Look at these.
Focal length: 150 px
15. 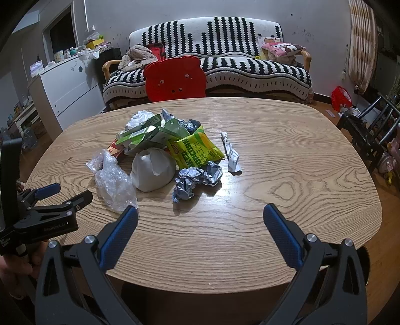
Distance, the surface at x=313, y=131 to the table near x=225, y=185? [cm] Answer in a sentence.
A straight line from the surface at x=313, y=131 to the table near x=225, y=185 would be 32.0 cm long.
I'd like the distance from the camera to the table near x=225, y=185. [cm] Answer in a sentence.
The range from the camera to the table near x=225, y=185 is 25.5 cm.
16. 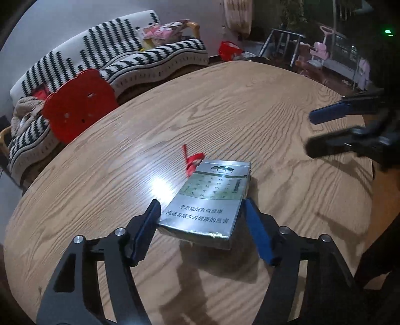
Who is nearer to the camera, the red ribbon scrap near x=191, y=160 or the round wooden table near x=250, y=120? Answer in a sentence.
Of the red ribbon scrap near x=191, y=160 and the round wooden table near x=250, y=120, the lower depth value goes to the red ribbon scrap.
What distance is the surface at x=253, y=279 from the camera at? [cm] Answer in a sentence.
Along the camera's viewing axis, the surface at x=253, y=279 is 10.3 cm out.
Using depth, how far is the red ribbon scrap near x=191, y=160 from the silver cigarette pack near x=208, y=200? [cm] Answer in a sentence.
The direct distance between the red ribbon scrap near x=191, y=160 and the silver cigarette pack near x=208, y=200 works out to 8.1 cm.
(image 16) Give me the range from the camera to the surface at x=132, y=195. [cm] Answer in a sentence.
The surface at x=132, y=195 lies at roughly 17.5 cm from the camera.
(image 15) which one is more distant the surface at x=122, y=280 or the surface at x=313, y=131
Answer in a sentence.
Measured from the camera, the farther of the surface at x=122, y=280 and the surface at x=313, y=131 is the surface at x=313, y=131.
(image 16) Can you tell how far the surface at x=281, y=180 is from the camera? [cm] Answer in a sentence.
From the lens, the surface at x=281, y=180 is about 16.5 cm away.
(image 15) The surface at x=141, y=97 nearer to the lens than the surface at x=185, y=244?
no
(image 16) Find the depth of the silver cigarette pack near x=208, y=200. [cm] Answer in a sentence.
The camera's distance to the silver cigarette pack near x=208, y=200 comes out to 11.7 cm.
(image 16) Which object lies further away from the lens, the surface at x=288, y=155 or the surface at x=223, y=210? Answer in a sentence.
Given the surface at x=288, y=155 and the surface at x=223, y=210, the farther one from the lens is the surface at x=288, y=155.
